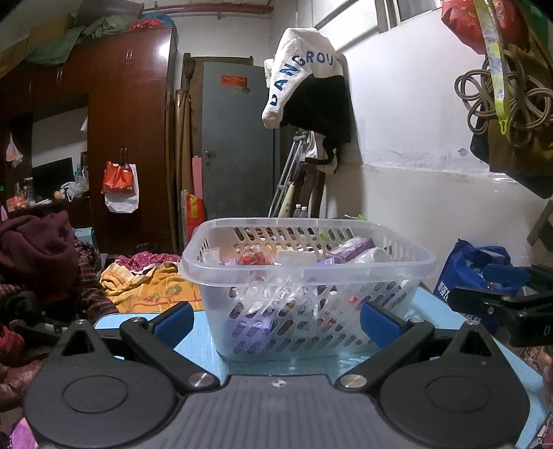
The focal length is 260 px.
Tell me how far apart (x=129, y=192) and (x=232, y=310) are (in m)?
2.150

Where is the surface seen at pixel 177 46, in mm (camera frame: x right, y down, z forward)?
(-1104, -2233, 2070)

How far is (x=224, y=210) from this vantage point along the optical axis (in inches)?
102.83

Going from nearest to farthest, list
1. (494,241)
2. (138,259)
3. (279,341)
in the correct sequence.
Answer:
(279,341) < (494,241) < (138,259)

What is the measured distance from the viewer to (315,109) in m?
1.129

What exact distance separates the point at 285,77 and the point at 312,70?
21.6 centimetres

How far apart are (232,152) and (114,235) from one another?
1.414 metres

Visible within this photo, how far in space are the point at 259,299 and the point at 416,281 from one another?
18.2 centimetres

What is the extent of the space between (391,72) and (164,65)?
6.279 ft

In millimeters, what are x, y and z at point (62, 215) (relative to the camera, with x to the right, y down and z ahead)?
(-822, -115, 728)

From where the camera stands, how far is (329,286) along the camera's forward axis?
0.801ft

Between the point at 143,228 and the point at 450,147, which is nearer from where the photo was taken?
the point at 450,147

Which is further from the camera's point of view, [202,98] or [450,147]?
[202,98]

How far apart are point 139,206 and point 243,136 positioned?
1244 millimetres

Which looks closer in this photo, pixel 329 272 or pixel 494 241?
pixel 329 272

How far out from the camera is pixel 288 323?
259 mm

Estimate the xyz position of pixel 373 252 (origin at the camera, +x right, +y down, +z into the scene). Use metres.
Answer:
(0.105, 0.007, 0.267)

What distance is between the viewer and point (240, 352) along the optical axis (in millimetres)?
271

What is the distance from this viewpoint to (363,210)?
1254mm

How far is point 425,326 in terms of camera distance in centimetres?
8.9

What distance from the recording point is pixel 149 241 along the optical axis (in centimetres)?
215.7

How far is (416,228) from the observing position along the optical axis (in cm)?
89.9

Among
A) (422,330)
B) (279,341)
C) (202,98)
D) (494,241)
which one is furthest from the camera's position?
(202,98)
